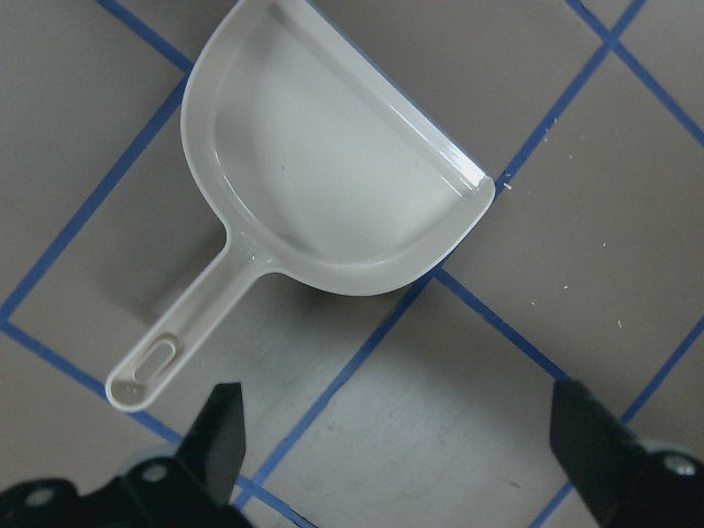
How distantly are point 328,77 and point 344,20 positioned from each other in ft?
0.147

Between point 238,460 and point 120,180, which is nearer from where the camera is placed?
point 238,460

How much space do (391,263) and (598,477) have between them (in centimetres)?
30.4

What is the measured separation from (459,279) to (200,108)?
24.4 centimetres

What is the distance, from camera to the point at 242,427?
0.147 meters

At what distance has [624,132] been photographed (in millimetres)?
442

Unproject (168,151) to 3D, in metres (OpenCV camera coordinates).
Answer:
(-0.144, -0.083, 0.385)

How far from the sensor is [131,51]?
37.2cm

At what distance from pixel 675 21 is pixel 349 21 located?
0.283 meters

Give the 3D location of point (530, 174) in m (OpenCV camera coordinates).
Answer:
(0.143, -0.074, 0.433)

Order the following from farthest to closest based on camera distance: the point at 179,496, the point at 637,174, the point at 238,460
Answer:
the point at 637,174, the point at 238,460, the point at 179,496

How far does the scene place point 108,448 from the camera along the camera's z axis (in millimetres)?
408

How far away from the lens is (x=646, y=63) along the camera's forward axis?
43.7 centimetres

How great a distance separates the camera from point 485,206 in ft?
1.335

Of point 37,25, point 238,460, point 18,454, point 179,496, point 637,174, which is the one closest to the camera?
point 179,496

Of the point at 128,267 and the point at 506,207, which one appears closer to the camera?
the point at 128,267

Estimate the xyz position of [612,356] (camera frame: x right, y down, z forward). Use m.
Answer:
(0.229, 0.086, 0.469)

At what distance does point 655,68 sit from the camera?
1.442ft

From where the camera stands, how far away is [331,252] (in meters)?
0.413

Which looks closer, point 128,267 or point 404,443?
point 128,267

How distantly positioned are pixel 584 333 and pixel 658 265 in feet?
0.301

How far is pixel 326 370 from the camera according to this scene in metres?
0.427

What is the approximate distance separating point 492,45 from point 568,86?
7.4 centimetres
